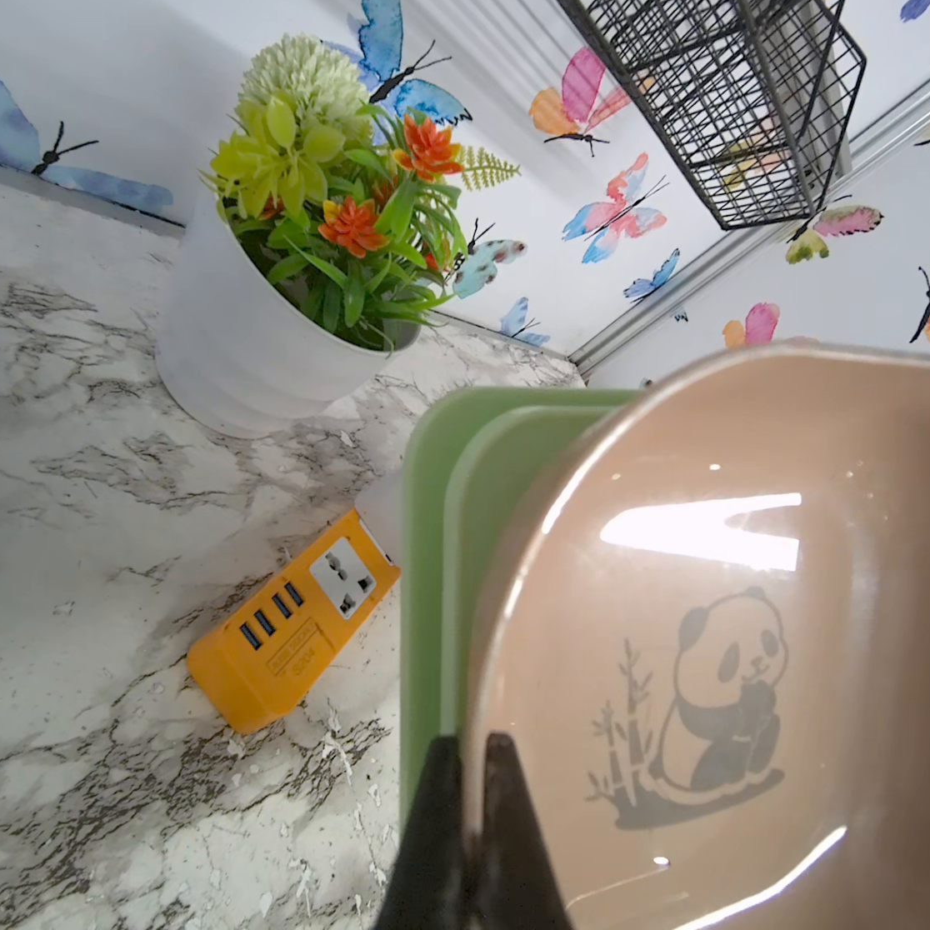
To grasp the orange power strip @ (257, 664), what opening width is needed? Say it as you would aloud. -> two inches
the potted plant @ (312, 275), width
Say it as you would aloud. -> four inches
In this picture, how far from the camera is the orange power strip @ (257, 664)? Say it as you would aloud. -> ten inches
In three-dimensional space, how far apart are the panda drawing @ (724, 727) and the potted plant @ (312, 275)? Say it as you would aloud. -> nine inches
